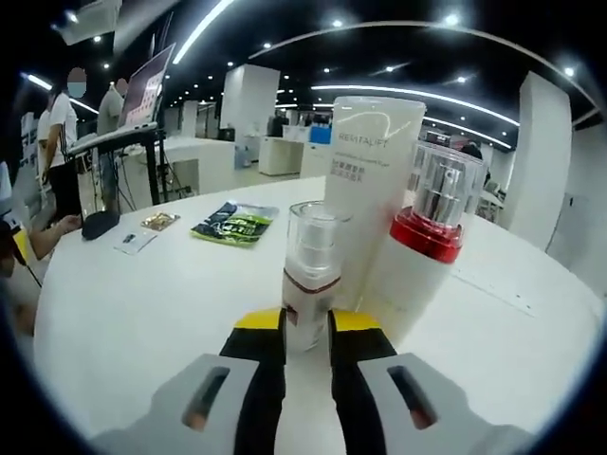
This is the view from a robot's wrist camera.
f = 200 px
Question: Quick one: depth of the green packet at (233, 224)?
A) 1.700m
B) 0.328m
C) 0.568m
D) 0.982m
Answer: B

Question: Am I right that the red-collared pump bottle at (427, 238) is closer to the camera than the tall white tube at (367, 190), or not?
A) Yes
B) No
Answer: A

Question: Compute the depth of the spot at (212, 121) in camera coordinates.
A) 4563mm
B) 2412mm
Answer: A

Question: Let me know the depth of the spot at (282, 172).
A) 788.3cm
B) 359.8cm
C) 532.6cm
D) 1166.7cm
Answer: B

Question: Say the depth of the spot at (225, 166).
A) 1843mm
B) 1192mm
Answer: A

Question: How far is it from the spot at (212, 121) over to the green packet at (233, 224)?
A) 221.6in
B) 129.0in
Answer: A

